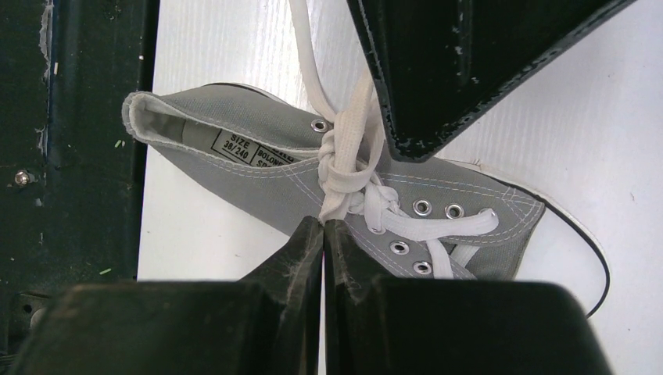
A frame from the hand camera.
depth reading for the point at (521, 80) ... 8.1 centimetres
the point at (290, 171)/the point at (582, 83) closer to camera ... the point at (290, 171)
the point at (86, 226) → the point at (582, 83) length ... 33.0 centimetres
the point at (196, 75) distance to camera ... 21.4 centimetres
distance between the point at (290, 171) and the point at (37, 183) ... 19.7 centimetres
